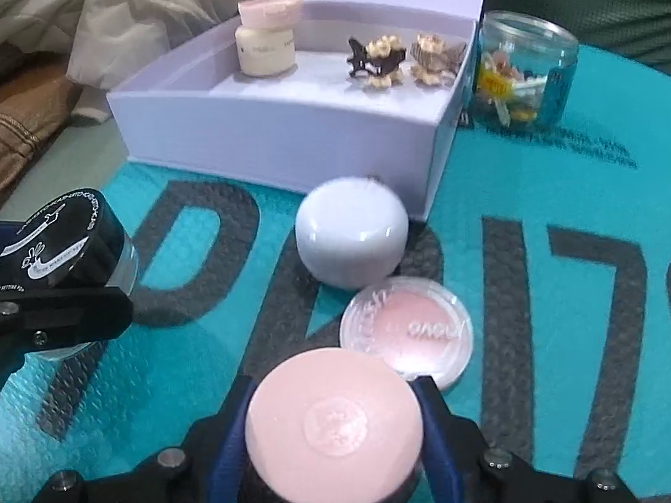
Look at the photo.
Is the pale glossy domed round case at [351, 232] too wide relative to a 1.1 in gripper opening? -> Yes.
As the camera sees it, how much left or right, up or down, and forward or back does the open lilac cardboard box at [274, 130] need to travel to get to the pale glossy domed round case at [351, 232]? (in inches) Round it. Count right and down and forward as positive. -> [1, 2, -1]
